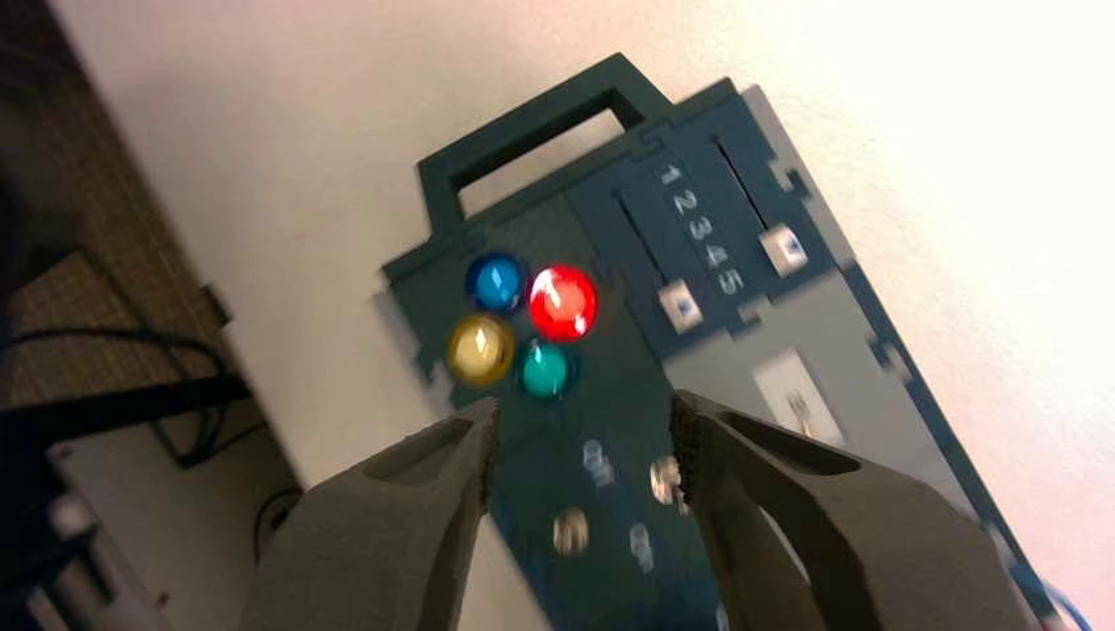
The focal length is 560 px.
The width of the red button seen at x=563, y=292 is 0.03m.
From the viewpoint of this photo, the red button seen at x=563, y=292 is 0.27m away.
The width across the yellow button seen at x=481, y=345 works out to 0.03m.
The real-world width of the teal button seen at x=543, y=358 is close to 0.02m.
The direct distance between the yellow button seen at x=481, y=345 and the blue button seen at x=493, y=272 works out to 0.03m.
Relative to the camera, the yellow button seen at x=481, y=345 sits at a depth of 0.27m.
